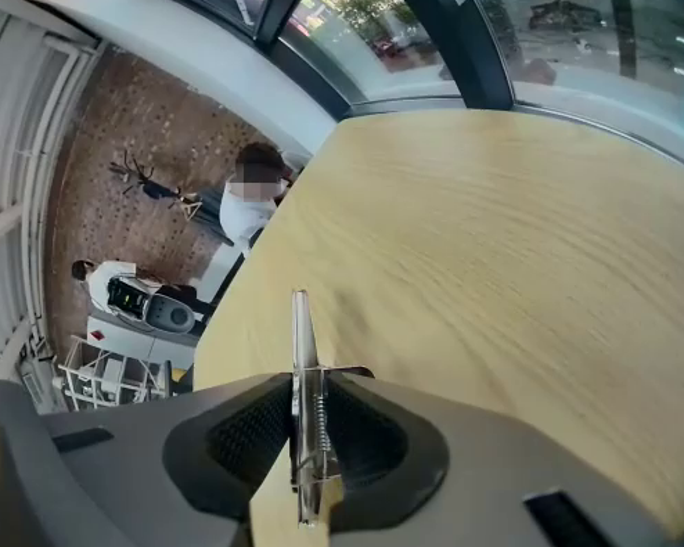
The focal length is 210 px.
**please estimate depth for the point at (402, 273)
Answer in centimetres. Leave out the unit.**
15.3

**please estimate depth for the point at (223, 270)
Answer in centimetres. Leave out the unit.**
257.3

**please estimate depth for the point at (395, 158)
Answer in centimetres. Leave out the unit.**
20.3

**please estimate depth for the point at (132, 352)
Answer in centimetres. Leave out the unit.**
187.7

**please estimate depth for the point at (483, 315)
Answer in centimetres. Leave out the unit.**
10.8

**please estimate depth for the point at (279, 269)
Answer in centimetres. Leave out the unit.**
28.4

